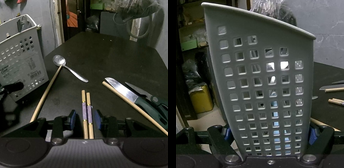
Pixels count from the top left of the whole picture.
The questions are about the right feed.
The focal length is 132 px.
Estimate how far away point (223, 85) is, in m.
0.084
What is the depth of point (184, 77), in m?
1.394
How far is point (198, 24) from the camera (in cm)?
156.4
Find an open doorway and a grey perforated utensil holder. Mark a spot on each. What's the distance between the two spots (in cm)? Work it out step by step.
Open doorway: pixel (190, 54), depth ≈ 160.6 cm
Grey perforated utensil holder: pixel (264, 81), depth ≈ 8.5 cm
Gap in the image plane ≈ 125.6 cm
Depth gap = 160.6 - 8.5 = 152.1 cm
Total distance = sqrt(gap in the image plane^2 + depth gap^2) = sqrt(125.6^2 + 152.1^2) = 197.3 cm
